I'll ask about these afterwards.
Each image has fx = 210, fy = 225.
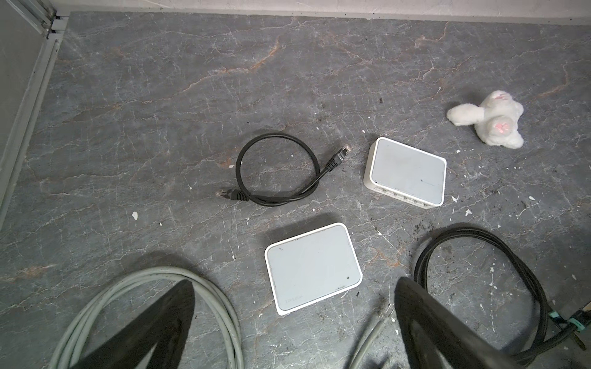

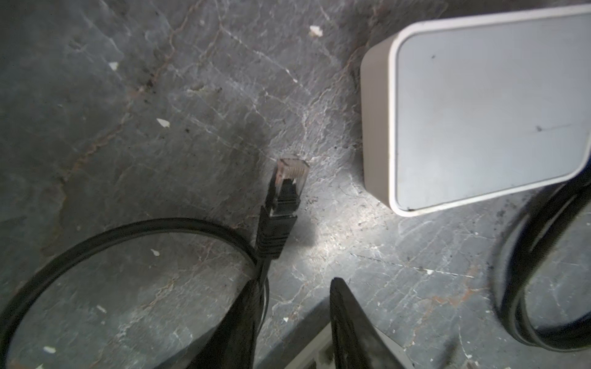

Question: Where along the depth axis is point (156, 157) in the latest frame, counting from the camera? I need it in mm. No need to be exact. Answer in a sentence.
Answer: The estimated depth of point (156, 157) in the latest frame from the camera is 88 millimeters.

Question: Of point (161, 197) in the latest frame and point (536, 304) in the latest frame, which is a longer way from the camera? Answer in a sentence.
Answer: Given point (161, 197) in the latest frame and point (536, 304) in the latest frame, the farther one from the lens is point (536, 304) in the latest frame.

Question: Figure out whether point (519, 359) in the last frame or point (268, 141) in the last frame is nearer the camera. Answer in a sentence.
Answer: Between point (268, 141) in the last frame and point (519, 359) in the last frame, the one more in the foreground is point (268, 141) in the last frame.

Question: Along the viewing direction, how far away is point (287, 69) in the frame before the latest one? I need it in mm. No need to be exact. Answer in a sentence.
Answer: Point (287, 69) in the frame before the latest one lies at roughly 344 millimeters from the camera.

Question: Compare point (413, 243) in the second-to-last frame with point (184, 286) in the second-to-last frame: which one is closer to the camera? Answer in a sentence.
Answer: Depth-wise, of point (413, 243) in the second-to-last frame and point (184, 286) in the second-to-last frame, the nearer is point (184, 286) in the second-to-last frame.

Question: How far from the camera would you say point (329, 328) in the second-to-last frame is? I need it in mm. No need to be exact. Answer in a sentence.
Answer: The z-distance from the camera to point (329, 328) in the second-to-last frame is 242 millimeters.

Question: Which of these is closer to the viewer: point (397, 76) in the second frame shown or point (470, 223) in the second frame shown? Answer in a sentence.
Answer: Checking point (397, 76) in the second frame shown against point (470, 223) in the second frame shown, the one with less depth is point (397, 76) in the second frame shown.

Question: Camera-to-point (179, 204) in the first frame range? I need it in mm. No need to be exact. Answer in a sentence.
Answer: The range from the camera to point (179, 204) in the first frame is 269 millimeters.

